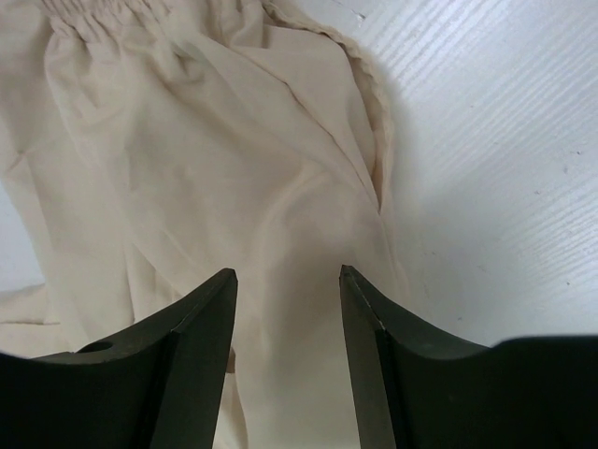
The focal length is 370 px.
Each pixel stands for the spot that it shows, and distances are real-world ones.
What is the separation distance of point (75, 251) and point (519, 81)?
271mm

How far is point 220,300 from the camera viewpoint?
0.388 ft

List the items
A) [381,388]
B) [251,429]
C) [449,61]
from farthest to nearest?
[251,429], [449,61], [381,388]

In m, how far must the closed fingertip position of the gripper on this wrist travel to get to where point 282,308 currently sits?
0.05

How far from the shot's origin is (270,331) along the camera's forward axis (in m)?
0.19

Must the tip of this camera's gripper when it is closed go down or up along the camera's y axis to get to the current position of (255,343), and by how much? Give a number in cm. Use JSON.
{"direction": "down", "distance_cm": 4.3}

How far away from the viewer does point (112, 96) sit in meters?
0.20

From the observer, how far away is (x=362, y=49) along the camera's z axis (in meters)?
0.18

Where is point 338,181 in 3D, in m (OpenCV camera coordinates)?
(0.018, -0.021, 0.175)

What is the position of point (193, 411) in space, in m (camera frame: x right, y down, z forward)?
(-0.026, 0.045, 0.090)

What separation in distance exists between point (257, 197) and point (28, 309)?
0.31 meters

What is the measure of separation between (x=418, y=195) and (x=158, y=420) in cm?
16.1

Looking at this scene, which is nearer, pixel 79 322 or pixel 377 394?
pixel 377 394

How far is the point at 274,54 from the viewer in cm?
17.0

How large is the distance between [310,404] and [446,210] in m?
0.13

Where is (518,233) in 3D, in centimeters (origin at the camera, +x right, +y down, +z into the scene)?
(10.6, 0.3, 17.9)

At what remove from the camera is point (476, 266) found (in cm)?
19.1

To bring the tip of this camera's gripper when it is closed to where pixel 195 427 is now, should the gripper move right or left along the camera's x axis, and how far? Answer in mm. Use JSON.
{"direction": "left", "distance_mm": 21}

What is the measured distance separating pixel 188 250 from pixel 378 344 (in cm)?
16.3

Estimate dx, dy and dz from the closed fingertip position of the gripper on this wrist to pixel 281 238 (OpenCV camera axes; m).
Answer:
(-0.005, -0.013, 0.039)

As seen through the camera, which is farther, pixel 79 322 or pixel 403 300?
pixel 79 322

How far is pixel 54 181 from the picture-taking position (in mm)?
238

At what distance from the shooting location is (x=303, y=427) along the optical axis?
201 millimetres

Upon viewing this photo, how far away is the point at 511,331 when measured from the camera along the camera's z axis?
0.636 feet

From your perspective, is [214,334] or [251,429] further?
[251,429]

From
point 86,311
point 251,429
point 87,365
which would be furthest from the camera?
point 86,311

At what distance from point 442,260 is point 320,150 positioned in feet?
0.29
